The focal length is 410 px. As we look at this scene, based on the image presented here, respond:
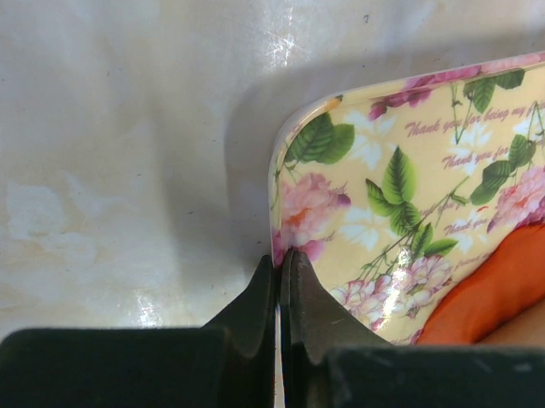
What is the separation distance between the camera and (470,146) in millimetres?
156

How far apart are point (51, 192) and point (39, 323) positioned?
0.152 ft

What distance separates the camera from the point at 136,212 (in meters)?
0.12

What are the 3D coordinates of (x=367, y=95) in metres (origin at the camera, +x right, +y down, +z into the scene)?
(0.030, -0.034, 0.128)

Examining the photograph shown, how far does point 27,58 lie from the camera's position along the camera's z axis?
93 mm

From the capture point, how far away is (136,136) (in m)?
0.11

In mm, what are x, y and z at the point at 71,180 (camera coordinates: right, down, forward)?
(-54, -6, 110)

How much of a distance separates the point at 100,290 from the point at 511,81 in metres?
0.16

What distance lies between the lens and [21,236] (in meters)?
0.11

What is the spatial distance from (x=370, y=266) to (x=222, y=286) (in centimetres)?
6.2

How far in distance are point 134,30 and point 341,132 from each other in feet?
0.22

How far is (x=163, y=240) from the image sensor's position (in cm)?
13.0

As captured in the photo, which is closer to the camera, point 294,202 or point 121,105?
point 121,105

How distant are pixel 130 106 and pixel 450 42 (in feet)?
0.35

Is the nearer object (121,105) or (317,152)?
(121,105)

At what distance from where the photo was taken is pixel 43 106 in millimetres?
99

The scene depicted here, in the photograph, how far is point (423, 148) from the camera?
5.81 inches

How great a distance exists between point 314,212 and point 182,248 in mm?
47

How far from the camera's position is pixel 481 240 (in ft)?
0.63

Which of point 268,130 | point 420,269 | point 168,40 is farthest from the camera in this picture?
point 420,269

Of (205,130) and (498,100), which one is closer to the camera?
(205,130)

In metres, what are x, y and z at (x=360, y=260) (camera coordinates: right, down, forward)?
(0.036, 0.023, 0.164)

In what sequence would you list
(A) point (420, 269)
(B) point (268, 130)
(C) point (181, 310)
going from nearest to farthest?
(B) point (268, 130) → (C) point (181, 310) → (A) point (420, 269)
